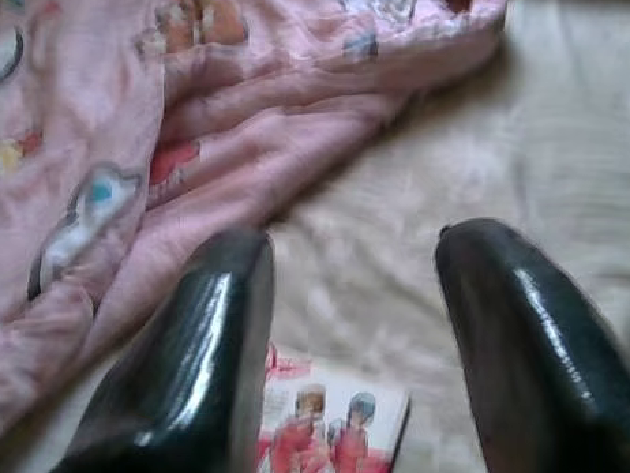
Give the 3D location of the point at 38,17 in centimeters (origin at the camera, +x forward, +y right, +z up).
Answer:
(78.7, -38.7, 30.9)

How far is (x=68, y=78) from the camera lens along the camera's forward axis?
2.219ft

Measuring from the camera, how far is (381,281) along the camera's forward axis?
457mm

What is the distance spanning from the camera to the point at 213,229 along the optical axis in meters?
0.481

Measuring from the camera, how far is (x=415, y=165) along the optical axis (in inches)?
22.25

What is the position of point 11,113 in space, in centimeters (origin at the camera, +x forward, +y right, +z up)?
(66.1, -35.6, 14.4)

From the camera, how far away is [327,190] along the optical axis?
545 millimetres

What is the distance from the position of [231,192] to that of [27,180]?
19.4 centimetres

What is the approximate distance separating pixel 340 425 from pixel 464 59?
1.575 ft

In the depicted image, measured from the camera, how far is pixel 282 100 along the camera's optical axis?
58.6 cm

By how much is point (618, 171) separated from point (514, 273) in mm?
550

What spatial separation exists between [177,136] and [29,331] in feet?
0.853

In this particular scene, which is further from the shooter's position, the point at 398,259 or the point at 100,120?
the point at 100,120

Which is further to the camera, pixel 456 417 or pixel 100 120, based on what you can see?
pixel 100 120

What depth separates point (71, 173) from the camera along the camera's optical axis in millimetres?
514

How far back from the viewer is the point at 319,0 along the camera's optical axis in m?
0.826

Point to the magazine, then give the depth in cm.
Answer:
[325,472], 33.8 cm

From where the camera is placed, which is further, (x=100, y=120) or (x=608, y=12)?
(x=608, y=12)
